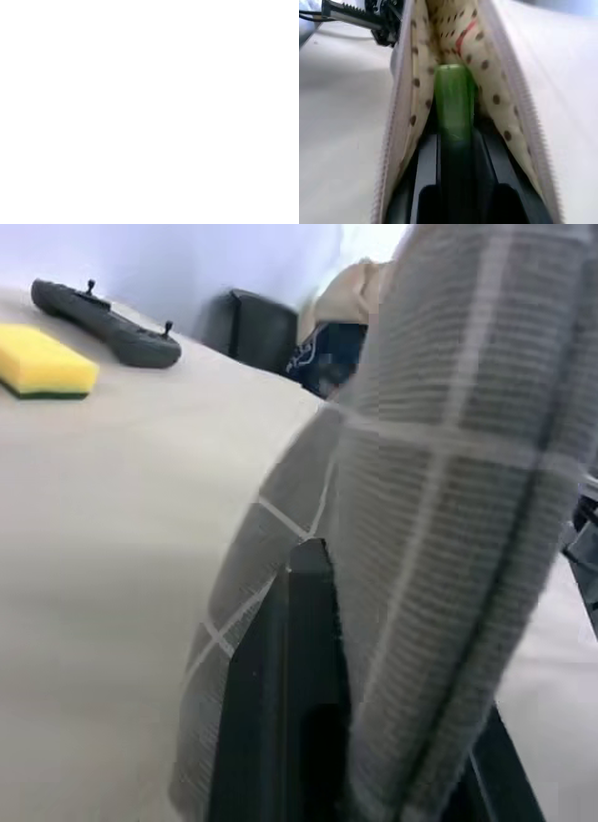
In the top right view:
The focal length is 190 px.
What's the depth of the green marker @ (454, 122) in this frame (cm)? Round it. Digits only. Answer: 7
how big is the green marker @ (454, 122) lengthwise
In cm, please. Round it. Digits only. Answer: 3
